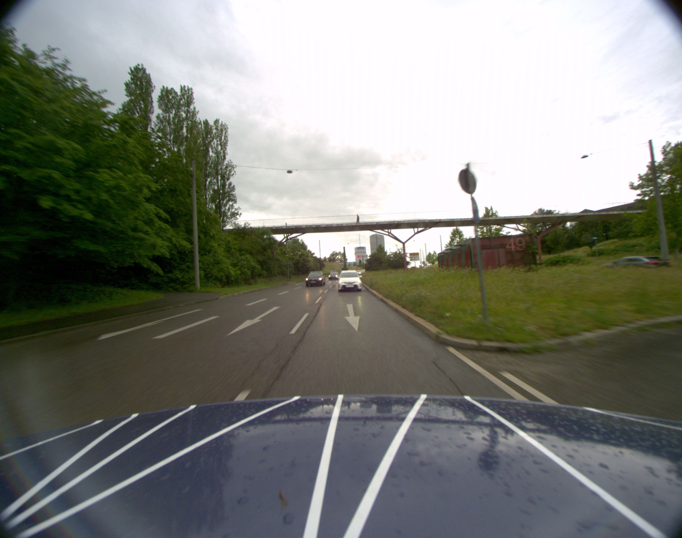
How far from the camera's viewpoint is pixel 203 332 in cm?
724

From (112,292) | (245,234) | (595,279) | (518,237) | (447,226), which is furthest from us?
(447,226)

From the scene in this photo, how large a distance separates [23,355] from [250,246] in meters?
24.4

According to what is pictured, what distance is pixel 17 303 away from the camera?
1067cm

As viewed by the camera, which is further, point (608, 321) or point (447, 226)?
point (447, 226)

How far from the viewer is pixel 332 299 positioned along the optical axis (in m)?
14.6

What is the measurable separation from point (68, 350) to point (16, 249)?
8315 mm

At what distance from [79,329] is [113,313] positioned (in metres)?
3.20

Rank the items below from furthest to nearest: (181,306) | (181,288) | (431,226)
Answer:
(431,226), (181,288), (181,306)

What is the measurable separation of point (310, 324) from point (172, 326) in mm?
4593

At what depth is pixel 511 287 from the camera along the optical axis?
35.4 ft

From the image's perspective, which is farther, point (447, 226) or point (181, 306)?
point (447, 226)

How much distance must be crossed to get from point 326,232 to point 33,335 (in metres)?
34.5

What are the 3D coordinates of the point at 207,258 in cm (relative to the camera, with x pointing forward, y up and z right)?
(2252, 93, -1216)

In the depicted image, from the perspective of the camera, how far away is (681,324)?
5436mm

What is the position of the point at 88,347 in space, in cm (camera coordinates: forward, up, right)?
(605, -193, -623)

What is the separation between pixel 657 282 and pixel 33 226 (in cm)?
2225

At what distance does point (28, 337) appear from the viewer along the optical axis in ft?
22.5

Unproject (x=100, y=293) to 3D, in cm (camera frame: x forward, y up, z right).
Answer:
(1459, -145, -1425)

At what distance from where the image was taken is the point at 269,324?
26.2ft

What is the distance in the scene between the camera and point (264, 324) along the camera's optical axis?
801 cm

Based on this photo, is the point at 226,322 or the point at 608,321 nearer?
the point at 608,321

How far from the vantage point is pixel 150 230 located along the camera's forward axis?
11609 millimetres
